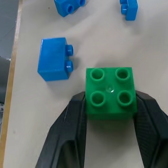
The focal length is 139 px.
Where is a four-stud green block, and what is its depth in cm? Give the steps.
Position in the image: (110, 90)
Endpoints: (111, 67), (111, 119)
Span in the image = 119 − 67 = 52 px
Actual span ≈ 3.3 cm
Distance = focal length × actual span ÷ span in the image = 139 × 3.3 ÷ 52 = 8.8 cm
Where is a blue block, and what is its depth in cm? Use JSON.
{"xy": [55, 59], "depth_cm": 10.2}
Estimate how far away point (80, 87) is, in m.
0.109
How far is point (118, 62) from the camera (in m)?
0.119
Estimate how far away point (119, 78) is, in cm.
8.3
